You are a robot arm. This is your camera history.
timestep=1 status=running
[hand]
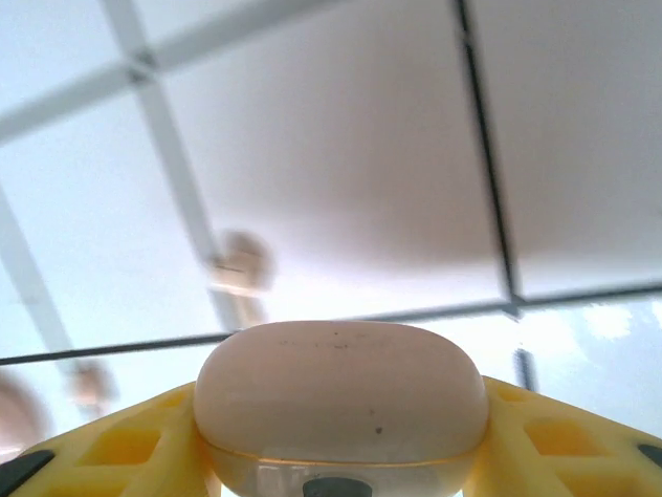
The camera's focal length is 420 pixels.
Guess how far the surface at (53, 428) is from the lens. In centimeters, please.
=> ~21.7 cm
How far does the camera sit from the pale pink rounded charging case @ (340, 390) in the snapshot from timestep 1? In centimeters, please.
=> ~6.3 cm
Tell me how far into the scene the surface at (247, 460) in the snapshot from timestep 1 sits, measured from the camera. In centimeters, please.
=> ~6.5 cm
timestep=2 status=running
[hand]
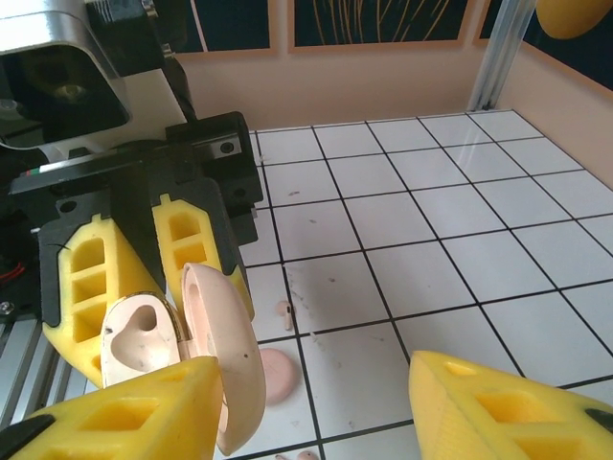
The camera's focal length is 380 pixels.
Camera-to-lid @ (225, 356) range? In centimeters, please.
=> ~9.4 cm
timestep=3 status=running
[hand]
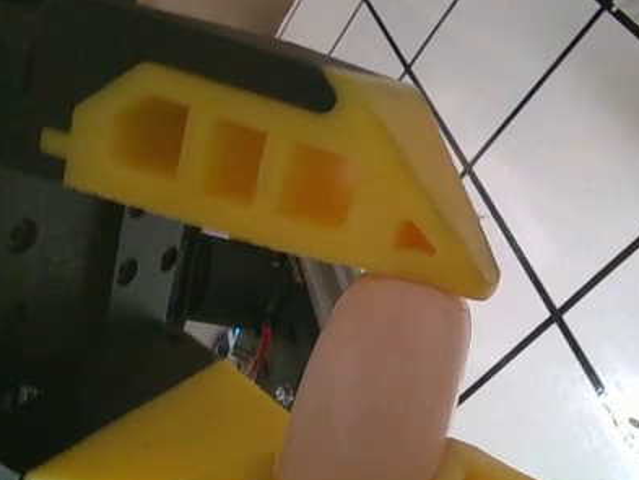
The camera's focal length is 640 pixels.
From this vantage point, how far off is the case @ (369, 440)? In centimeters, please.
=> ~7.9 cm
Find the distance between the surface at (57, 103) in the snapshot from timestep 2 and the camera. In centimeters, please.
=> ~10.8 cm
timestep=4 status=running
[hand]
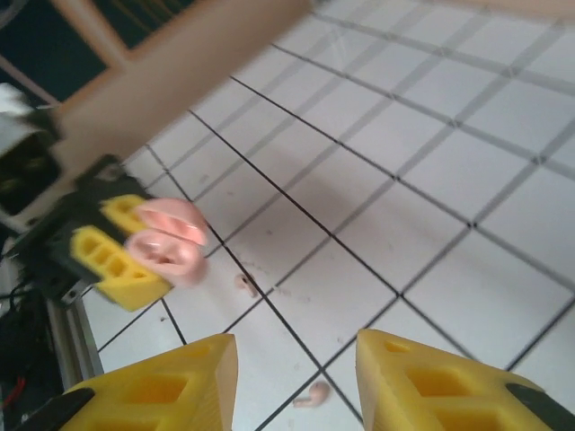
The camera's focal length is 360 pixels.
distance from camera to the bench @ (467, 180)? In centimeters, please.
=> ~37.4 cm
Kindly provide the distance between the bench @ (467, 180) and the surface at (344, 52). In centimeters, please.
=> ~32.1 cm
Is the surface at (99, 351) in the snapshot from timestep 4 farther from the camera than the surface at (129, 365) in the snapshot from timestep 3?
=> yes
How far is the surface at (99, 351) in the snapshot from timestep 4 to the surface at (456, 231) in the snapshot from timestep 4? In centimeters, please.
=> ~42.9 cm
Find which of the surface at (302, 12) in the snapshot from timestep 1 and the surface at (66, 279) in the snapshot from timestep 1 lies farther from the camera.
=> the surface at (66, 279) in the snapshot from timestep 1
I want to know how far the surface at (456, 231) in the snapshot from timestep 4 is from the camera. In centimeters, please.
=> ~34.8 cm
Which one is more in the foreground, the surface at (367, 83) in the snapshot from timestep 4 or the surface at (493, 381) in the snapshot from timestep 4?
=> the surface at (493, 381) in the snapshot from timestep 4
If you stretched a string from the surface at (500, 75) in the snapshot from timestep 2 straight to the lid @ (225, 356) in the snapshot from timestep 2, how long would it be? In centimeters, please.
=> ~83.5 cm
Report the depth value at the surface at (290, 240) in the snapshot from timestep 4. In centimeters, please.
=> ~41.3 cm
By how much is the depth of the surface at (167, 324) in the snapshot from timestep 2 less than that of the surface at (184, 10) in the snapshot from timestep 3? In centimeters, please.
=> 52.3 cm
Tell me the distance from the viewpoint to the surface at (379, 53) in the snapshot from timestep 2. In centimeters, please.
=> ~68.6 cm
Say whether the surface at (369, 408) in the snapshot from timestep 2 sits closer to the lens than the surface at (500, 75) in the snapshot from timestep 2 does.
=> yes
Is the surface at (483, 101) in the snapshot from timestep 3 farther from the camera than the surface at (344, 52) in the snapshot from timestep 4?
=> no
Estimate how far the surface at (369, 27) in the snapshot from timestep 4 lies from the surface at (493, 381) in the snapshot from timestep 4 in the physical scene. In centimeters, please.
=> ~64.0 cm
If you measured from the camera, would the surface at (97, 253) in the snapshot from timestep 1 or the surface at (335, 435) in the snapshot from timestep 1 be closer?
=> the surface at (335, 435) in the snapshot from timestep 1
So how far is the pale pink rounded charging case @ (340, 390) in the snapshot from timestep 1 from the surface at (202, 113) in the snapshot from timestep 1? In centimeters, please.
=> ~10.7 cm
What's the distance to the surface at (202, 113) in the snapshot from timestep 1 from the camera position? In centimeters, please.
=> ~13.6 cm
